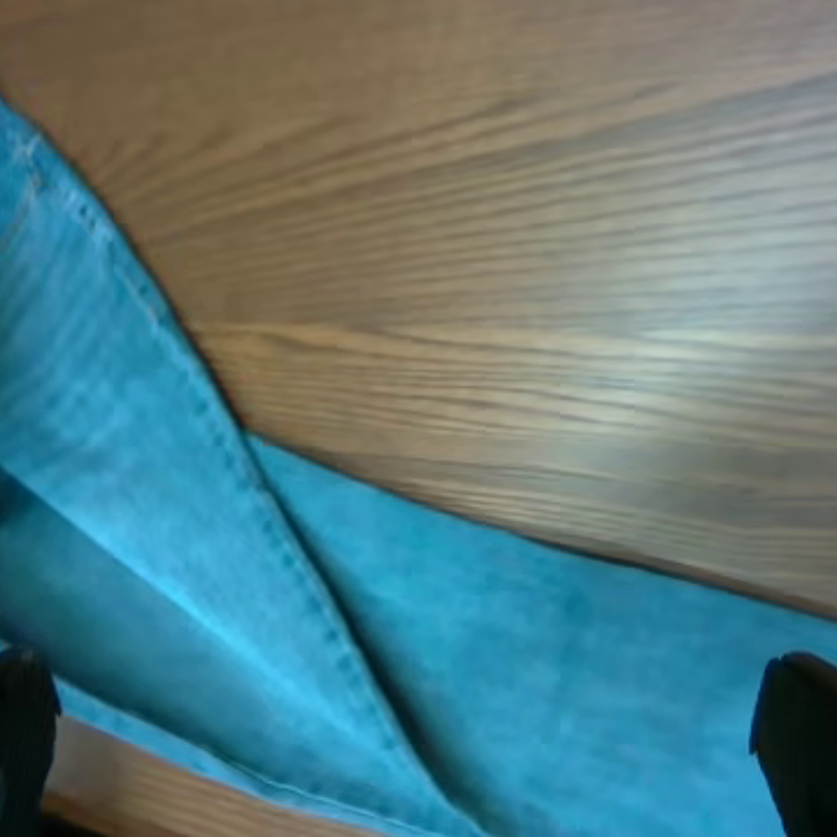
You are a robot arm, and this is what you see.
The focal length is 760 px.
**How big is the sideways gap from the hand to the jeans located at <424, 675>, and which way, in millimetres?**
right by 9 mm

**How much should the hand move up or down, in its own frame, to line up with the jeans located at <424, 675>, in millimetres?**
down by 240 mm

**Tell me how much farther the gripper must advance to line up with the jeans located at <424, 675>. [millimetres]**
256 mm

